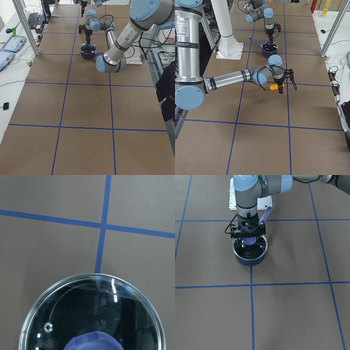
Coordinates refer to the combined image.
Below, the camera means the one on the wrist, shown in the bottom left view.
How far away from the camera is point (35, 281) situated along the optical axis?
0.993ft

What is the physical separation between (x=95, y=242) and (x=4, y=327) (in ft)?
0.713

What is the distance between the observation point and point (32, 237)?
31.1 centimetres

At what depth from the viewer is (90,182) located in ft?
1.051

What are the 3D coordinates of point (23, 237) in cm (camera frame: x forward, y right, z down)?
(31.1, -11.6, -4.6)

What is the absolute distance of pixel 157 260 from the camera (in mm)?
303

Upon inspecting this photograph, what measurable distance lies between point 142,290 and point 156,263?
0.177 ft

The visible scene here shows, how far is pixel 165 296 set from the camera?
0.297 meters

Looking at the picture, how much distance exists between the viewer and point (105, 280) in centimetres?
25.0

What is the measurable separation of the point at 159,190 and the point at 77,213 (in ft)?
0.530

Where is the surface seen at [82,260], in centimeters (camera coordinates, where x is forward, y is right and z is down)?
(30.5, -0.8, -0.3)

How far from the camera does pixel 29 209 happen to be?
316mm

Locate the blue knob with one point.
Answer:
(93, 343)

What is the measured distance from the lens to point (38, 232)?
1.023 feet

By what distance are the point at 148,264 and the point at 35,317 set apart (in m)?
0.208
